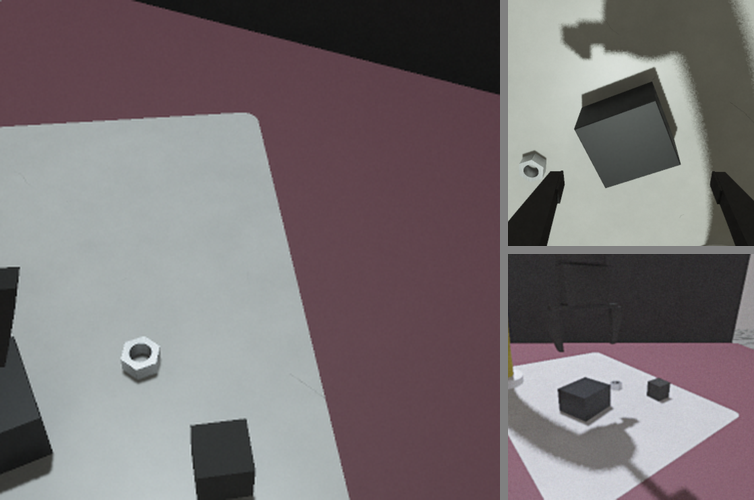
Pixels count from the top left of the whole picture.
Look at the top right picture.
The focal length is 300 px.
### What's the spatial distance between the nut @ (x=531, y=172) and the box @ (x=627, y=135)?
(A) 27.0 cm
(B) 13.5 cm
B

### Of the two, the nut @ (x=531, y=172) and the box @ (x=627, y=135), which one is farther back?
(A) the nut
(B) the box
A

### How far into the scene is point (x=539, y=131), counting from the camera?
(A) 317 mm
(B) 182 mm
A

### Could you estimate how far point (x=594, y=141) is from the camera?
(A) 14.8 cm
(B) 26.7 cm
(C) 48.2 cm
B

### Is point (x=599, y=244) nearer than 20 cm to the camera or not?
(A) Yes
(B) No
B

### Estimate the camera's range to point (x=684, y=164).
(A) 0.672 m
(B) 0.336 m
B

